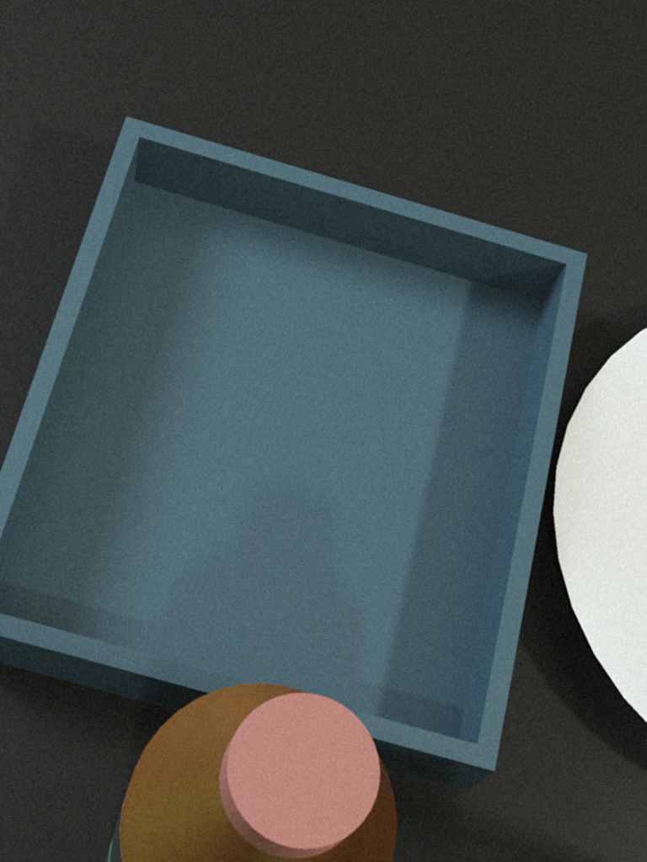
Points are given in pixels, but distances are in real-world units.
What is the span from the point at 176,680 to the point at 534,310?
203 millimetres

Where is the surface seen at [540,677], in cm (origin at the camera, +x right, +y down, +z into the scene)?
(7.3, 8.3, 50.8)

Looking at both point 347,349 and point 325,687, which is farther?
point 347,349

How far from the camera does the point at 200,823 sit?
1.031 ft

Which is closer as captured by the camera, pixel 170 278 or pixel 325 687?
pixel 325 687

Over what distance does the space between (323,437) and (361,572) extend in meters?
0.050

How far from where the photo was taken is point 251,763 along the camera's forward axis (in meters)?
0.291

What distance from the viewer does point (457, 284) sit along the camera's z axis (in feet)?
1.840

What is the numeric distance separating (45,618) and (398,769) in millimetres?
123

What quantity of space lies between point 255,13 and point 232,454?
191 mm

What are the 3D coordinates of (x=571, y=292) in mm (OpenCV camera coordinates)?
(88, -49, 534)

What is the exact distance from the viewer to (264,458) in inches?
20.44

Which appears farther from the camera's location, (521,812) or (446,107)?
(446,107)

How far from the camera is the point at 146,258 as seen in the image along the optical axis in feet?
1.778

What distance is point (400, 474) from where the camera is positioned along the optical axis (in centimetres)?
52.6

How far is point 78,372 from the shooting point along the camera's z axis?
520 mm

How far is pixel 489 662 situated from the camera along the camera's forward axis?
478 millimetres
